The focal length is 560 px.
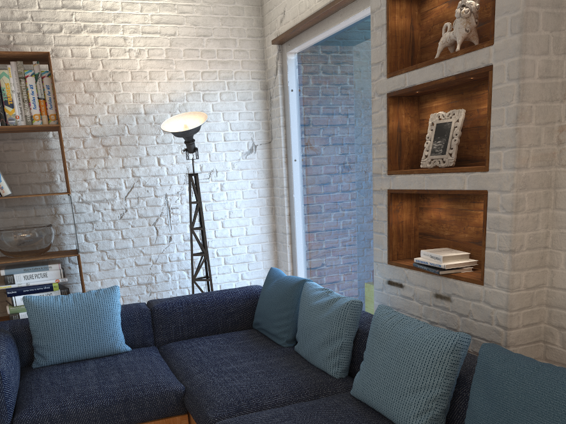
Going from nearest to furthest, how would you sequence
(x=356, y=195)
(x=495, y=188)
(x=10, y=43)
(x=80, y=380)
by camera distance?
(x=495, y=188)
(x=80, y=380)
(x=356, y=195)
(x=10, y=43)

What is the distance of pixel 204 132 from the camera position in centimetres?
446

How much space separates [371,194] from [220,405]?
1.70 metres

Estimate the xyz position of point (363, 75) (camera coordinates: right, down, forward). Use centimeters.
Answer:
(47, -78, 350)

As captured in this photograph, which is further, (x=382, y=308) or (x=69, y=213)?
(x=69, y=213)

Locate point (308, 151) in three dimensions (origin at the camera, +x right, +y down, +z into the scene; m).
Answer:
(0.19, -0.43, 4.25)

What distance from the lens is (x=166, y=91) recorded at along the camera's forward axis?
433 centimetres

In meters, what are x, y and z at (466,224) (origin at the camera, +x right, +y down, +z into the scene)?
(0.82, 0.06, 2.57)

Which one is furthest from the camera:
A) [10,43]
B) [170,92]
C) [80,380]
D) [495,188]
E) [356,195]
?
[170,92]

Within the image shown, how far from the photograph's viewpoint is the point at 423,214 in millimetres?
2851

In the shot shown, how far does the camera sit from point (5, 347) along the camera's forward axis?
269 centimetres

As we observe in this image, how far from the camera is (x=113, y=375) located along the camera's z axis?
274cm

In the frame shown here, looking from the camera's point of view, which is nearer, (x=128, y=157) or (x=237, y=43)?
(x=128, y=157)

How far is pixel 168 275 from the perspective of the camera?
4376 millimetres

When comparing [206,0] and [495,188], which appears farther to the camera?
[206,0]

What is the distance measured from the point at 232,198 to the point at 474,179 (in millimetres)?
2569

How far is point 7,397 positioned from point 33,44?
8.42 ft

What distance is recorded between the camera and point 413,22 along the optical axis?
9.23ft

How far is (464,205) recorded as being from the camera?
2574mm

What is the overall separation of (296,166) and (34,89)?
73.8 inches

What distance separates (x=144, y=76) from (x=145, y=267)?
1391 millimetres

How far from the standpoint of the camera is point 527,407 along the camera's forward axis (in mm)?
1484

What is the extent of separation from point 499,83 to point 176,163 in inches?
108
